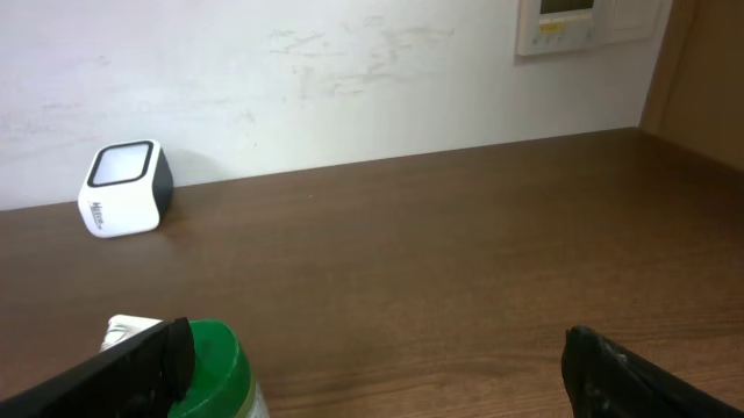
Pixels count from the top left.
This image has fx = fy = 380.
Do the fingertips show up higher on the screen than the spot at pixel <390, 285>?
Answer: No
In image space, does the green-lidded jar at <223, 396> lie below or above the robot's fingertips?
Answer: Below
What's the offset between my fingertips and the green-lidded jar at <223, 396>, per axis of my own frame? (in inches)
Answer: Left by 2.9 inches / down by 3.7 inches / forward by 2.4 inches
